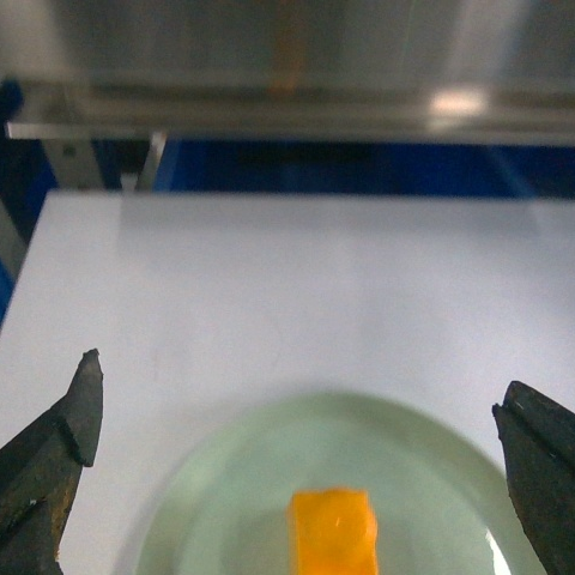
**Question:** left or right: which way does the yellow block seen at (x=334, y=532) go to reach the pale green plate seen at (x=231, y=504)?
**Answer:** left

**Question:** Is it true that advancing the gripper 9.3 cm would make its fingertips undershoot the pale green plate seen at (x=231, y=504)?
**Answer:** no

